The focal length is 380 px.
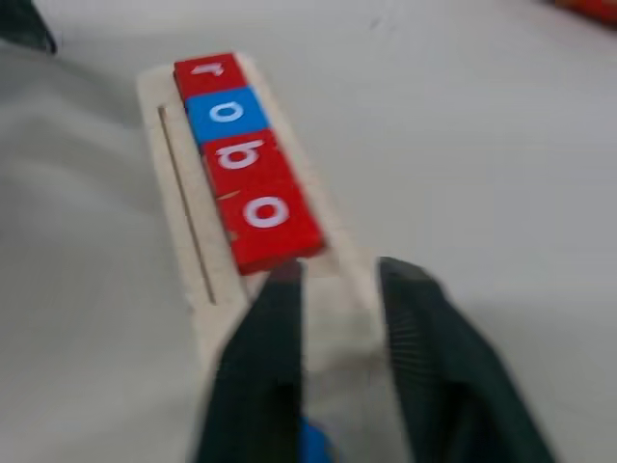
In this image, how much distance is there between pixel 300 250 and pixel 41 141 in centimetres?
13.1

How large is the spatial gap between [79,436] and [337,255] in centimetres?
9.1

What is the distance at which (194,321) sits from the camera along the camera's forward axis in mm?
111

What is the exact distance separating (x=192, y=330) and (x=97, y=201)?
6.9cm

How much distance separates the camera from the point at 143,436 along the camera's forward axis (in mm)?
102

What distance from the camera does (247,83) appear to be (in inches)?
6.68

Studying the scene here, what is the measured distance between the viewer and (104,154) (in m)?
0.164

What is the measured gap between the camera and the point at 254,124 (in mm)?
154

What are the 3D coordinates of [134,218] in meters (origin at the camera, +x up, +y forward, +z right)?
(0.005, 0.147, -0.065)

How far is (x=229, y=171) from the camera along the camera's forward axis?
0.138 metres

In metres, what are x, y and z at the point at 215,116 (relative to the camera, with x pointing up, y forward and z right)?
(0.047, 0.156, -0.036)

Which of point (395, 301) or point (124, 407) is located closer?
point (395, 301)

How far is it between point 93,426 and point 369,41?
226mm

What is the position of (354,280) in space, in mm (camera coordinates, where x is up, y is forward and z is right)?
(-16, 122, 16)

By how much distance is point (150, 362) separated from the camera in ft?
0.378

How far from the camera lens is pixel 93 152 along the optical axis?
0.539 feet

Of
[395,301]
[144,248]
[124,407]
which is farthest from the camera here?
[144,248]

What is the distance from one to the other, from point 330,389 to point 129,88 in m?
0.172

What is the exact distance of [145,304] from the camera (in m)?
0.127

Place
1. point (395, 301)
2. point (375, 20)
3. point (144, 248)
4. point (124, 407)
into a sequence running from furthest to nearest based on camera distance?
1. point (375, 20)
2. point (144, 248)
3. point (124, 407)
4. point (395, 301)

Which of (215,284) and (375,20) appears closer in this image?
(215,284)

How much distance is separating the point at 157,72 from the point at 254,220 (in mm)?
109

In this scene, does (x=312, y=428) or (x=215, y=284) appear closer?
(x=312, y=428)
